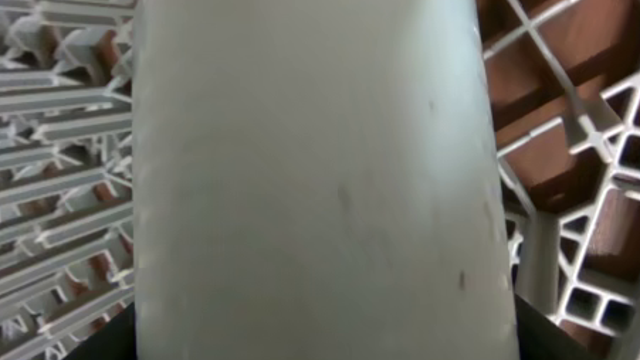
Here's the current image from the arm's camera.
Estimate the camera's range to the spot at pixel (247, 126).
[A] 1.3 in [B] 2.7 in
B
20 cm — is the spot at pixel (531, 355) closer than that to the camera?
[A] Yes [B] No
A
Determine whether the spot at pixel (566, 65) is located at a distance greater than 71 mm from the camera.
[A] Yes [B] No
A
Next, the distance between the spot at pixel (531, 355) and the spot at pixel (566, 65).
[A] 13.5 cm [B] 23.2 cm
A
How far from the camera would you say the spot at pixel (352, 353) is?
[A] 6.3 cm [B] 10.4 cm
A
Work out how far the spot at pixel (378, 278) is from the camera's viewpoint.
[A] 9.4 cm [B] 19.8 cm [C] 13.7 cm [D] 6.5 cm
D
